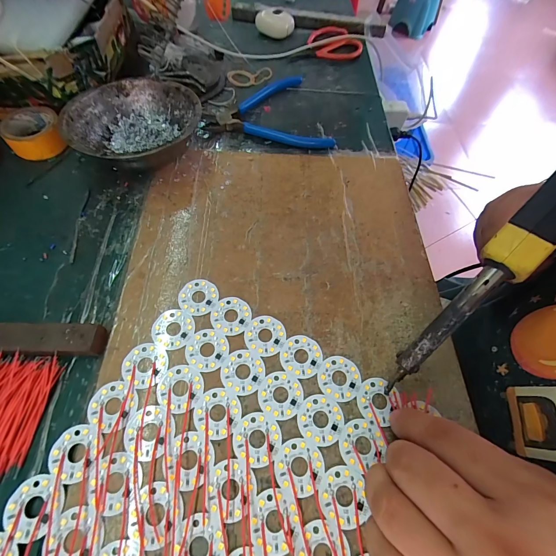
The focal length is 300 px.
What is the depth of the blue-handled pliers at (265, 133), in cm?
35.9
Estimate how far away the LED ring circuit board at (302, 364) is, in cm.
21.9
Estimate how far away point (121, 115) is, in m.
0.28
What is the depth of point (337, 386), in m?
0.21
